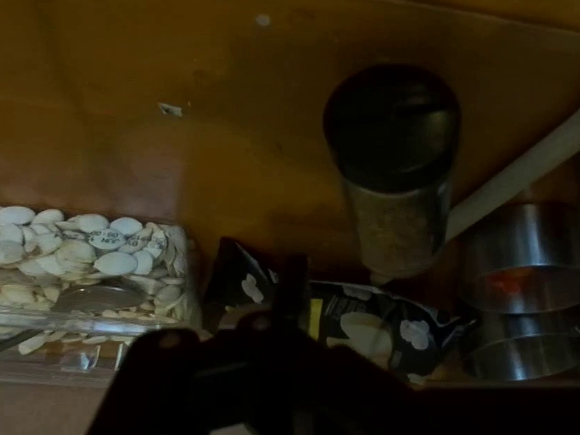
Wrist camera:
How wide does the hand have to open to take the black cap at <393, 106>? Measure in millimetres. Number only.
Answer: 43
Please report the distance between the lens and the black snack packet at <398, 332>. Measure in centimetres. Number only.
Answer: 31.3
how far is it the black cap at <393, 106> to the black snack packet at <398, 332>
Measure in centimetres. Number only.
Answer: 18.6
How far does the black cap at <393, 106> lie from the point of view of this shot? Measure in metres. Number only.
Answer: 0.163
